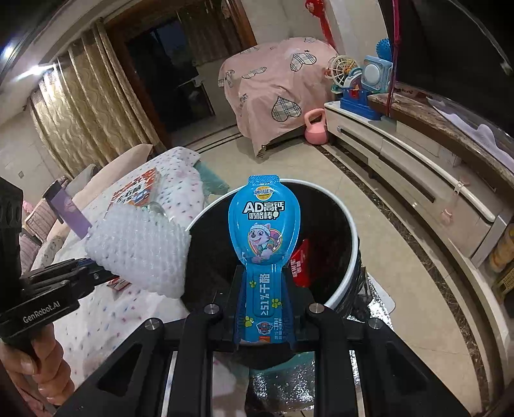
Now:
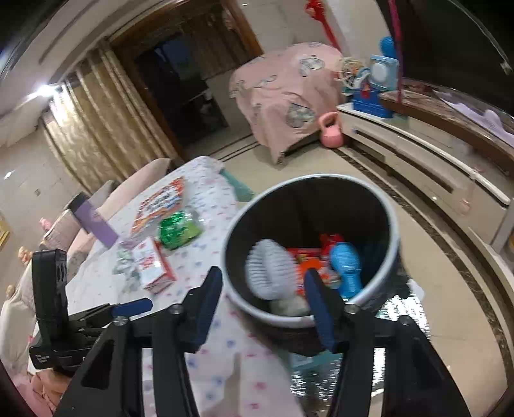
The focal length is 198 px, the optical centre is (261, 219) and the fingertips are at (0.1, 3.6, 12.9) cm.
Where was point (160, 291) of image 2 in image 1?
[121, 289]
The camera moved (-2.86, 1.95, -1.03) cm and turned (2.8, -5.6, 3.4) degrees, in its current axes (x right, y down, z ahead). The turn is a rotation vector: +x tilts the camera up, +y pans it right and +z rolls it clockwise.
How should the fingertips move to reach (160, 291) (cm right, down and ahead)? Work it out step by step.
Match in image 1: (121, 289)
Lens distortion: too large to triangulate
Depth ≈ 26.6 cm
Right of the camera ≈ -15.8 cm
Down from the camera ≈ 11.2 cm
Offset = (right, down, depth) − fingertips = (-15.8, 11.2, 26.6) − (0.1, 3.6, 12.9) = (-15.9, 7.6, 13.7) cm
Is that point where the fingertips would close? no
